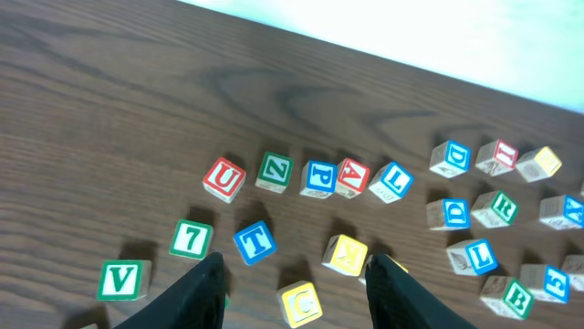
The distance from the camera to pixel x=464, y=258 is 31.1 cm.
The distance from the camera to pixel x=316, y=79 is 37.1 cm.
The distance from the camera to pixel x=392, y=190 is 31.1 cm.
The distance from the camera to pixel x=370, y=44 is 38.9 cm.
The distance from the camera to pixel x=44, y=25 is 32.1 cm.
